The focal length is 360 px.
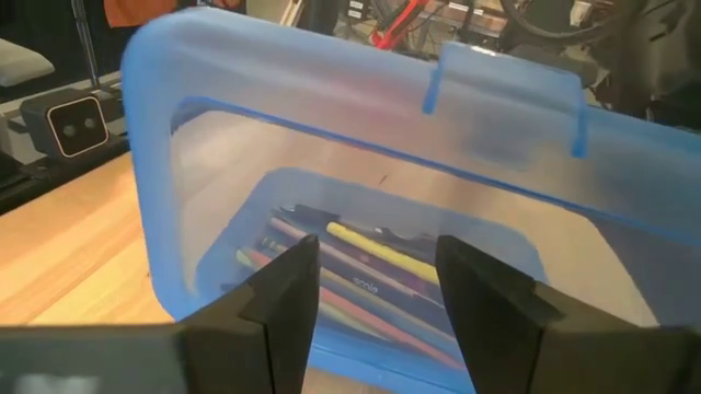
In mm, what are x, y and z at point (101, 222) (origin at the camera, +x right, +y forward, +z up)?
(-186, 262, -19)

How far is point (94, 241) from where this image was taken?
247 mm

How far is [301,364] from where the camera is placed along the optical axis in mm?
80

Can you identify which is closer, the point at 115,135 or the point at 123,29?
the point at 115,135

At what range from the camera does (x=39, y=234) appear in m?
0.244

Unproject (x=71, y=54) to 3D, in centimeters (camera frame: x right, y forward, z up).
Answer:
(-137.7, 172.8, 70.6)

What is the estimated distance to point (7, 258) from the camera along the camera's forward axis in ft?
0.738

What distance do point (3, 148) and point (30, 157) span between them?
0.017 metres

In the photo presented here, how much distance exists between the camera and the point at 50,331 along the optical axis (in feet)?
0.113

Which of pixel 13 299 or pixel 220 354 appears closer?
pixel 220 354

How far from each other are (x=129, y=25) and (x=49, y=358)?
2304 millimetres

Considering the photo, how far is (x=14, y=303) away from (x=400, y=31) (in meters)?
0.489

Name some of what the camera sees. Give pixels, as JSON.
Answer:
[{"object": "lid", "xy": [504, 99]}]

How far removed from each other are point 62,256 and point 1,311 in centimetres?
4.4

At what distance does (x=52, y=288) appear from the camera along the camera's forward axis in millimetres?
214

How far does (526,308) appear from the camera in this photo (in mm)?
64

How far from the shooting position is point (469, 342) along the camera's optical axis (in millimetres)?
88

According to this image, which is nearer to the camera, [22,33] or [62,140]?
[62,140]
